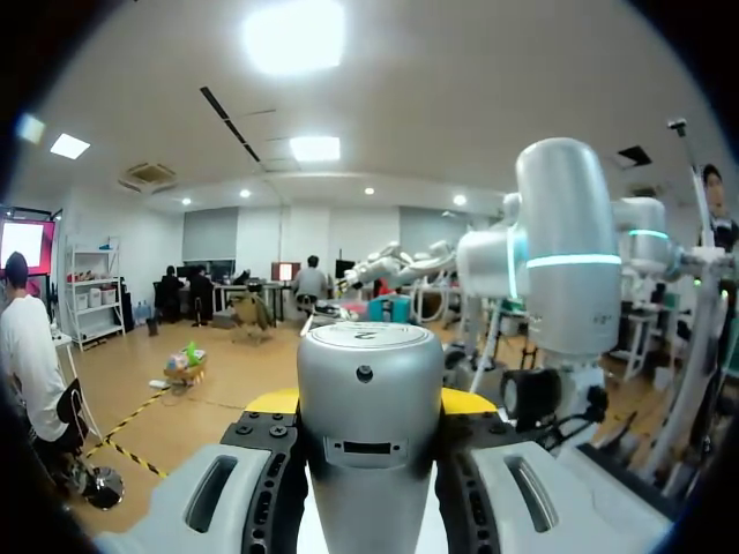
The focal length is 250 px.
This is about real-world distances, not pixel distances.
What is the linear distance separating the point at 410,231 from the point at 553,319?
4.85 meters

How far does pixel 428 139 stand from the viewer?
8.096ft

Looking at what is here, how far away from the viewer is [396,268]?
1.49 metres

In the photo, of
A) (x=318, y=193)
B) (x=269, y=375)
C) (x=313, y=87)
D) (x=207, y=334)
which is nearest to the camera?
(x=313, y=87)

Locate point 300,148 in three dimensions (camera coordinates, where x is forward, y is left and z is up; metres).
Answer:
(2.632, 0.939, 1.731)

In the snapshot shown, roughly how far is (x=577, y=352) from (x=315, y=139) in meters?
3.04

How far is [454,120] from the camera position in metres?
2.00

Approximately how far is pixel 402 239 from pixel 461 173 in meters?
1.85

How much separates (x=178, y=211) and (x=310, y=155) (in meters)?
3.84

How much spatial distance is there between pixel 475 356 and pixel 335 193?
11.976 ft

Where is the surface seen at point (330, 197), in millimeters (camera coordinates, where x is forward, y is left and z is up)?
(4546, 878, 1726)

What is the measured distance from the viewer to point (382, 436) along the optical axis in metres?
0.07

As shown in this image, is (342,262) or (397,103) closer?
(397,103)

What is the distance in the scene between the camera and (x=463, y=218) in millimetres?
4922

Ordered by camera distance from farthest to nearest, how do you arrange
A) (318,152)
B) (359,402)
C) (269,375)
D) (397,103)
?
(318,152), (269,375), (397,103), (359,402)

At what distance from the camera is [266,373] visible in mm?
2276

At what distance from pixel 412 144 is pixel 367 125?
0.69 metres

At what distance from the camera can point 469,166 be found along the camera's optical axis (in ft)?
10.11

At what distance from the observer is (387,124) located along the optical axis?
2.19 metres

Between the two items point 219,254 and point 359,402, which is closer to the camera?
point 359,402

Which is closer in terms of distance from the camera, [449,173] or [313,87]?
[313,87]

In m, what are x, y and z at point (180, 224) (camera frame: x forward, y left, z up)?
(4.193, 4.489, 1.413)

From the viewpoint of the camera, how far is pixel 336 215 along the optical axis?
4.65 meters
